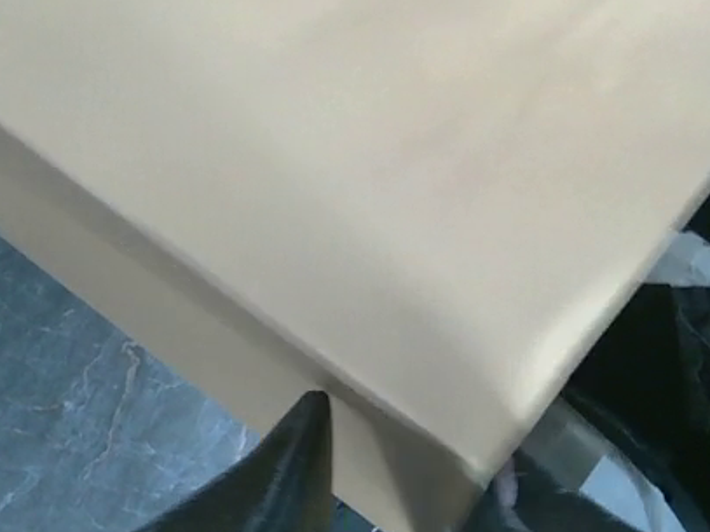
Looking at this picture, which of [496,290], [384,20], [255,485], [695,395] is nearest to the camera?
[255,485]

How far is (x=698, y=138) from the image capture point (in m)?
0.127

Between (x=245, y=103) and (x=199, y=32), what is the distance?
1.6 cm

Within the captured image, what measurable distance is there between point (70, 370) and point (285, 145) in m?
0.237

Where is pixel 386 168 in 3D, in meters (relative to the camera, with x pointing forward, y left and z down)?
(0.123, -0.005, -0.016)

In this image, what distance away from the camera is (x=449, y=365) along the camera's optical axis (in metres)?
0.110

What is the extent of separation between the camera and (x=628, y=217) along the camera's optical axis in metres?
0.120

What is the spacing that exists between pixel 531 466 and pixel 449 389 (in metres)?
0.017

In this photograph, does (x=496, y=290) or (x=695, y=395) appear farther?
(x=695, y=395)

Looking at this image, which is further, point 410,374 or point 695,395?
point 695,395

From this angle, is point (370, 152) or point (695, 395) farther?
point (695, 395)

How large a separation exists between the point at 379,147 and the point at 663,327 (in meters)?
0.125

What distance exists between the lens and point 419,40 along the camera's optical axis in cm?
13.4

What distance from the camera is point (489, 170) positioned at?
0.124 meters

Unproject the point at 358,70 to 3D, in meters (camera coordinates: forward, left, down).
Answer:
(0.131, -0.001, -0.033)

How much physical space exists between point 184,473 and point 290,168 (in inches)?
10.15

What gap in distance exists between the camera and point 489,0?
0.451 feet

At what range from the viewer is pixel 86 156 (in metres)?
0.124

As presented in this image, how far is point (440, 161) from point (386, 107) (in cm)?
1.3

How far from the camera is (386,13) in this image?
13.6 centimetres

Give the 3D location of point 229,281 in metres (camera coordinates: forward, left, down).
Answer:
(0.116, 0.019, 0.003)

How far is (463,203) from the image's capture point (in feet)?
0.398

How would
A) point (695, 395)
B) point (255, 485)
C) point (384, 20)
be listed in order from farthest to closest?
point (695, 395) → point (384, 20) → point (255, 485)
